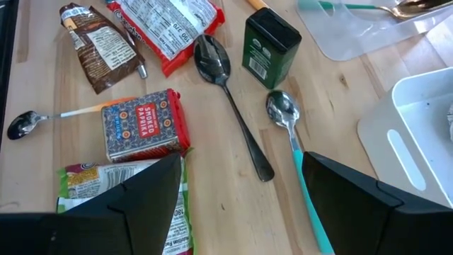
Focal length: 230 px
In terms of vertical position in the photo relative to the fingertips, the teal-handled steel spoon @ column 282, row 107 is further up.
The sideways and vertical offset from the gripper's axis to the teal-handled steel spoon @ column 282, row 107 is 0.059 meters right and 0.022 meters down.
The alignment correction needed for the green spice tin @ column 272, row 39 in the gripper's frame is 0.037 meters right and 0.057 meters up.
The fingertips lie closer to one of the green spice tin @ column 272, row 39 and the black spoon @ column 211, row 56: the green spice tin.
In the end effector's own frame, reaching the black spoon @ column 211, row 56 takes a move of 0.029 meters left, 0.036 meters up and 0.214 meters forward.
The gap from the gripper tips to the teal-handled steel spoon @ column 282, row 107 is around 0.191 meters.
